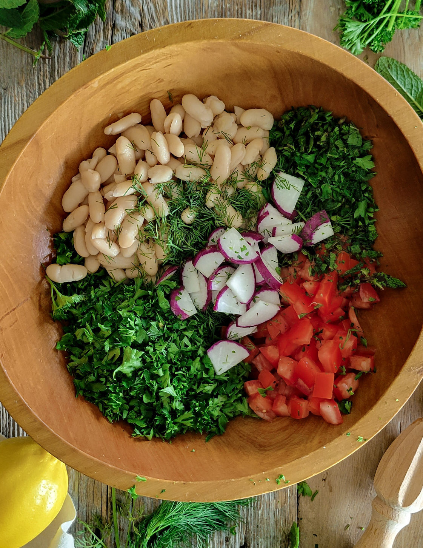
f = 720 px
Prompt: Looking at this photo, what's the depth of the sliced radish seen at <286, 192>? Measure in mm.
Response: 390 mm

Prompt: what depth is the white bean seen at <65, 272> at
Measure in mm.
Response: 383 mm

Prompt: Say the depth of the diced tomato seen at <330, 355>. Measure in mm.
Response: 377 mm

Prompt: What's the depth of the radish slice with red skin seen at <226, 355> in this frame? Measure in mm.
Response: 390 mm

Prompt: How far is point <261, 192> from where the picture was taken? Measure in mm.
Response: 393 mm

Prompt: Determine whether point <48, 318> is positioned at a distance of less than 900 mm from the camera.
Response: Yep

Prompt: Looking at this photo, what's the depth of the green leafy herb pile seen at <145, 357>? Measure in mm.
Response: 381 mm

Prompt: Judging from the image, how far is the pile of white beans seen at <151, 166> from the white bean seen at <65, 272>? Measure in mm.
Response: 72 mm

